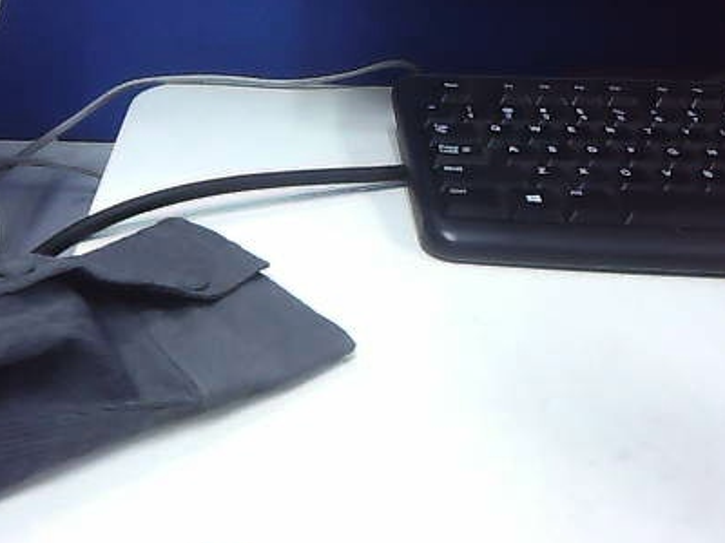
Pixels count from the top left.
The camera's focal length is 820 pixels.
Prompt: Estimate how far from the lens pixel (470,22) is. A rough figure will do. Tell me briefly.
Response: Approximately 55 cm.

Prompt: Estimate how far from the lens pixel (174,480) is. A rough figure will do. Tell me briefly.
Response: Approximately 24 cm.

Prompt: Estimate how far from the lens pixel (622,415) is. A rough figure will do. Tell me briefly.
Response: Approximately 28 cm.

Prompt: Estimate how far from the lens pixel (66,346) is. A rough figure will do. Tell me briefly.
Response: Approximately 23 cm.

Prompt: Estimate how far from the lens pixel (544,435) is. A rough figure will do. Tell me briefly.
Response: Approximately 27 cm.

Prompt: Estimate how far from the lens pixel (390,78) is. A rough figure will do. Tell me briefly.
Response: Approximately 57 cm.

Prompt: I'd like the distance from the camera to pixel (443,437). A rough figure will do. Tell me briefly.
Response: It's about 26 cm away.

